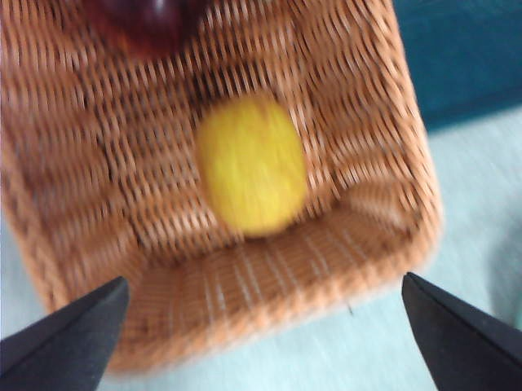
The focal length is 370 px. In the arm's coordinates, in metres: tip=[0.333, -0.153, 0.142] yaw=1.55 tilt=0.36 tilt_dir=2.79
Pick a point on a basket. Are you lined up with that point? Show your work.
Basket: at (103, 204)
Going straight down, the gripper lands at: (248, 240)
Offset right in the picture ≈ -0.082 m
Offset up in the picture ≈ 0.024 m
Picture right, in the arm's axes = (cos(yaw), sin(yaw)) = (cos(1.55), sin(1.55)) = (0.021, 1.000)
Picture up, in the arm's axes = (-sin(yaw), cos(yaw)) = (-1.000, 0.021)
Move = offset right × picture right + offset up × picture up = -0.082 × (0.021, 1.000) + 0.024 × (-1.000, 0.021) = (-0.026, -0.081) m
Target = tip + move = (0.333, -0.153) + (-0.026, -0.081) = (0.307, -0.234) m
Distance to move = √((-0.026)² + (-0.081)²) = 0.085 m
Lined up (within 0.02 m)? 0.085 ≥ 0.02, so no
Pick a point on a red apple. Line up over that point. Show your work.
Red apple: at (143, 28)
Going straight down, the gripper lands at: (248, 240)
Offset right in the picture ≈ -0.050 m
Offset up in the picture ≈ 0.106 m
Picture right, in the arm's axes = (cos(yaw), sin(yaw)) = (cos(1.55), sin(1.55)) = (0.021, 1.000)
Picture up, in the arm's axes = (-sin(yaw), cos(yaw)) = (-1.000, 0.021)
Move = offset right × picture right + offset up × picture up = -0.050 × (0.021, 1.000) + 0.106 × (-1.000, 0.021) = (-0.107, -0.048) m
Target = tip + move = (0.333, -0.153) + (-0.107, -0.048) = (0.226, -0.201) m
Distance to move = √((-0.107)² + (-0.048)²) = 0.117 m
Lined up already (within 0.02 m)? 0.117 ≥ 0.02, so no
